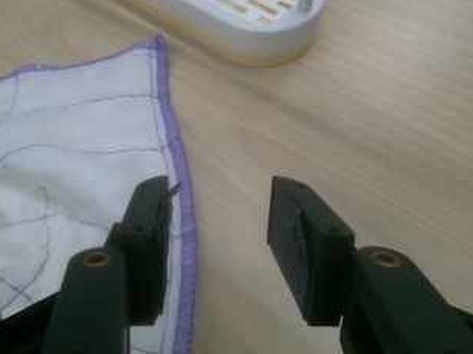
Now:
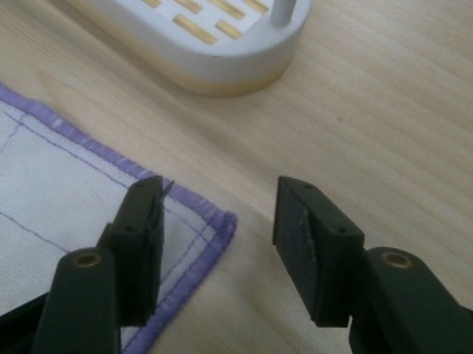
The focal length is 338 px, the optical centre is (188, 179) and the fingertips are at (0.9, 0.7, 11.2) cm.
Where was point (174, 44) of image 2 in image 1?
[226, 24]
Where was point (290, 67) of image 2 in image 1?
[313, 47]
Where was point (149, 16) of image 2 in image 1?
[202, 4]
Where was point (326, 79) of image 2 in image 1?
[339, 54]
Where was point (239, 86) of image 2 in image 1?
[276, 57]
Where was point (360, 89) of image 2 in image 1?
[366, 59]
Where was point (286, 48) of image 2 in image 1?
[309, 28]
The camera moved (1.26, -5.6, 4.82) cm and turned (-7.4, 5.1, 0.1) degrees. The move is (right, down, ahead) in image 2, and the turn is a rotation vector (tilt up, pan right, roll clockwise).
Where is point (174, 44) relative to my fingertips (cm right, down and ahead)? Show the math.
Same point in image 1: (226, 24)
Lens distortion: small
Without the rotation = (226, 24) rotated by (7.4, -5.1, -0.1) degrees = (197, -31)
Shift in y = -31 - 44 = -75 px
Pixels from centre = -31 - 179 = -210 px
Depth = (focal length · move down - pixels from centre · move ahead) / shift = (338 · (-5.6) - (-210) · 4.82) / (-75) = (-1892.8 - (-1012.2)) / (-75) = -880.6 / (-75) = 11.7 cm
Right of the camera = (x - centre x) · depth / focal length = (174 - 188) · 11.7 / 338 = -0.5 cm
Down from the camera = (y - centre y) · depth / focal length = (44 - 179) · 11.7 / 338 = -4.7 cm
Offset = (right, down, depth) - fingertips = (-0.5, -4.7, 11.7) - (0.9, 0.7, 11.2) = (-1.4, -5.4, 0.5) cm
Would the fingertips close on that exact spot? no
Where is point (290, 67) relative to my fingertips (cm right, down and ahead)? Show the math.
Same point in image 1: (313, 47)
Lens distortion: small
Without the rotation = (313, 47) rotated by (7.4, -5.1, -0.1) degrees = (286, -2)
Shift in y = -2 - 67 = -69 px
Pixels from centre = -2 - 179 = -181 px
Depth = (focal length · move down - pixels from centre · move ahead) / shift = (338 · (-5.6) - (-181) · 4.82) / (-69) = (-1892.8 - (-872.42)) / (-69) = -1020.38 / (-69) = 14.8 cm
Right of the camera = (x - centre x) · depth / focal length = (290 - 188) · 14.8 / 338 = 4.5 cm
Down from the camera = (y - centre y) · depth / focal length = (67 - 179) · 14.8 / 338 = -4.9 cm
Offset = (right, down, depth) - fingertips = (4.5, -4.9, 14.8) - (0.9, 0.7, 11.2) = (3.6, -5.6, 3.6) cm
Would the fingertips close on that exact spot? no
